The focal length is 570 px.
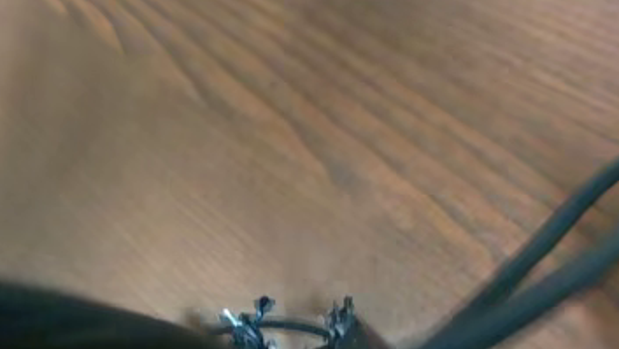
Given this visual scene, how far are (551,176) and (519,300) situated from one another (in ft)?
0.172

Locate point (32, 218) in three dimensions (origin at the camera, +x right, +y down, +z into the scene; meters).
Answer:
(-0.153, 0.024, 0.305)

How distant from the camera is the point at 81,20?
352mm

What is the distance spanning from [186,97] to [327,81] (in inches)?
3.08

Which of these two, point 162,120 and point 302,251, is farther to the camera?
point 162,120

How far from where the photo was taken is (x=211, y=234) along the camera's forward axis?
0.267 m

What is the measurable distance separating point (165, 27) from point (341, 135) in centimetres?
13.4

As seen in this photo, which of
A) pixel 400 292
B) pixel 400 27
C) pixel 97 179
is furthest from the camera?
pixel 97 179

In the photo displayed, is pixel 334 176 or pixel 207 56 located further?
pixel 207 56

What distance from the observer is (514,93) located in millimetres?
247

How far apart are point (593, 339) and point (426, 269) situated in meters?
0.062

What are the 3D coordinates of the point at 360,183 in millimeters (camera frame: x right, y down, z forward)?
(22, 4, 254)

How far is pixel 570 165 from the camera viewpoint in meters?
0.229

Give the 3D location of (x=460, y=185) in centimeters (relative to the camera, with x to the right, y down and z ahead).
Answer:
(6.2, 0.4, 24.0)

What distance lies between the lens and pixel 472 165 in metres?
0.241

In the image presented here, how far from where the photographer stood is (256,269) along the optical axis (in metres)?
0.253

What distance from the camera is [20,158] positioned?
0.325m

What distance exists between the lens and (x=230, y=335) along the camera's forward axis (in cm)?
24.7

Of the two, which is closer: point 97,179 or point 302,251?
point 302,251

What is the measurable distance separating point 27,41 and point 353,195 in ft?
0.823

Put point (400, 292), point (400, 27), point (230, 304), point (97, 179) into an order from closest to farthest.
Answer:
point (400, 292)
point (230, 304)
point (400, 27)
point (97, 179)

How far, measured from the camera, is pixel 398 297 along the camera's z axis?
23.1cm

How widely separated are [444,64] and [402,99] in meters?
0.025
